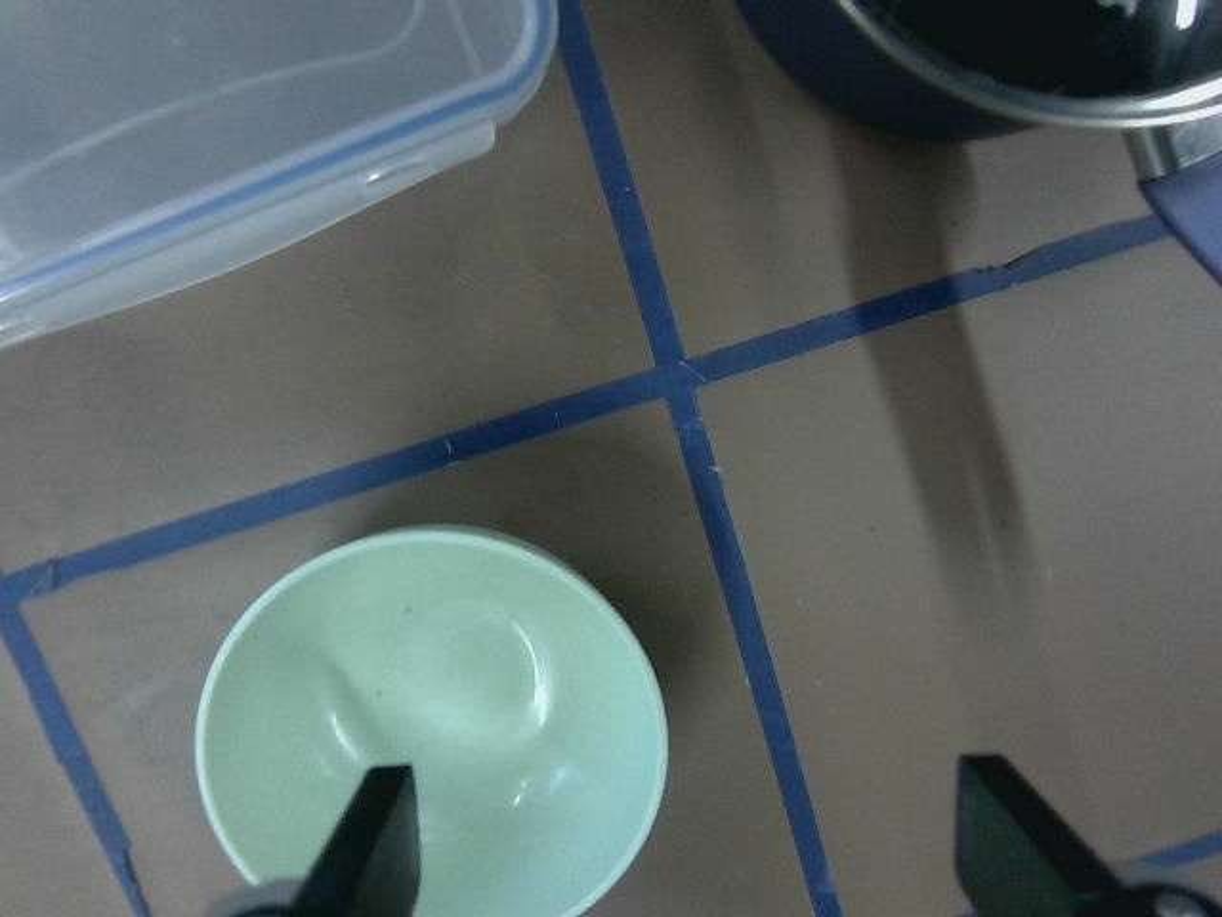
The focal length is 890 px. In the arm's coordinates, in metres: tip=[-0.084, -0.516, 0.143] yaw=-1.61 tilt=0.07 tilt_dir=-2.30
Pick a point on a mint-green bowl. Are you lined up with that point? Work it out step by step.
Mint-green bowl: at (447, 650)
Going straight down, the gripper lands at: (627, 560)
Offset right in the picture: about -0.062 m
Offset up in the picture: about -0.028 m
Picture right, in the arm's axes = (cos(yaw), sin(yaw)) = (cos(-1.61), sin(-1.61)) = (-0.039, -0.999)
Picture up, in the arm's axes = (-sin(yaw), cos(yaw)) = (0.999, -0.039)
Move = offset right * picture right + offset up * picture up = -0.062 * (-0.039, -0.999) + (-0.028) * (0.999, -0.039) = (-0.026, 0.063) m
Target = tip + move = (-0.084, -0.516) + (-0.026, 0.063) = (-0.110, -0.453) m
Length of the move = sqrt((-0.026)^2 + 0.063^2) = 0.068 m
Lined up (within 0.02 m)? 0.068 >= 0.02, so no
